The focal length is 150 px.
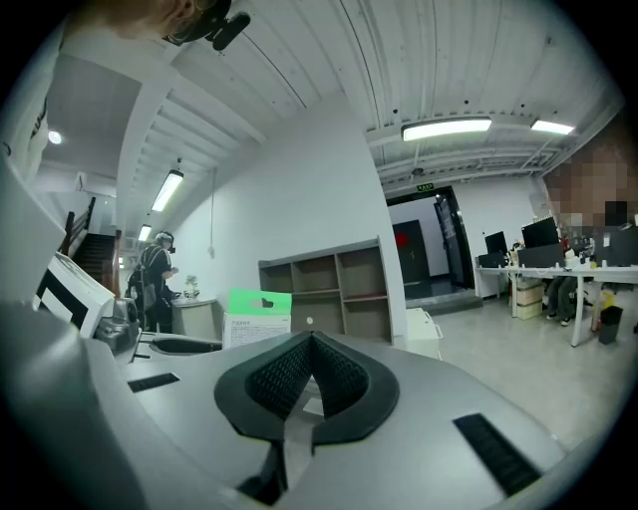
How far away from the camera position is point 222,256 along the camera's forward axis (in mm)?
1506

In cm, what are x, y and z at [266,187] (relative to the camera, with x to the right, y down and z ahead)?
(-45.9, -62.0, 127.9)

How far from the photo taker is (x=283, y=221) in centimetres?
117.2

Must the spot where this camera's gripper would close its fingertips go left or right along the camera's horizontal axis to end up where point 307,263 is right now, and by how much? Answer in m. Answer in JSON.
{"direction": "left", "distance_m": 0.058}

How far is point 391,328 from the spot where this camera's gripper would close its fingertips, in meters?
0.79

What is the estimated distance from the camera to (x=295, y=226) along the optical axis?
1120mm

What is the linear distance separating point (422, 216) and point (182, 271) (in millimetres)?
5609

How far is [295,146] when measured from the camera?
1173 millimetres

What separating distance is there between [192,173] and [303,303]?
2428 mm

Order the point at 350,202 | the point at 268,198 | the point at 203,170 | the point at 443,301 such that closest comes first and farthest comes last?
1. the point at 350,202
2. the point at 268,198
3. the point at 203,170
4. the point at 443,301

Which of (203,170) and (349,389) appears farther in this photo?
(203,170)

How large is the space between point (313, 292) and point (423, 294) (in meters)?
3.64

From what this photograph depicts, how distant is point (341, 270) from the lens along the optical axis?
2.907 ft

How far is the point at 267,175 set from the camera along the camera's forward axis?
128.7cm

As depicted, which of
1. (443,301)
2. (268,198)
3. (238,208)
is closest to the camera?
(268,198)

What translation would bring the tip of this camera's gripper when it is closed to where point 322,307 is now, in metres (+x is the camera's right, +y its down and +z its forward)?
(0.045, 0.300, 0.885)

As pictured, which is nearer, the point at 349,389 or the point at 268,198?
the point at 349,389

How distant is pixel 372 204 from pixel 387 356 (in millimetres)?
960

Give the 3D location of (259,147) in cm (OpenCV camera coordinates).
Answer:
(-62.0, -117.0, 138.2)

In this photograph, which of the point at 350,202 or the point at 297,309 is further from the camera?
the point at 297,309

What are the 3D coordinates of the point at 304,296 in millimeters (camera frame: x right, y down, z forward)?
(-87, 292, 1051)

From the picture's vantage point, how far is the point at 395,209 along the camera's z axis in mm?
4091

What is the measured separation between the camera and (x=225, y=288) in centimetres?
145.5

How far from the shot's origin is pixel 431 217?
352.2cm

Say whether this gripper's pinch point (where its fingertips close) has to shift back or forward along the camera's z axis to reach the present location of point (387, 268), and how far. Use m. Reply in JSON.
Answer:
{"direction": "forward", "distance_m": 0.731}

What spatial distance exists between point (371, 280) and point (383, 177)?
8.080ft

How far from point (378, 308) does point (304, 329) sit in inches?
21.54
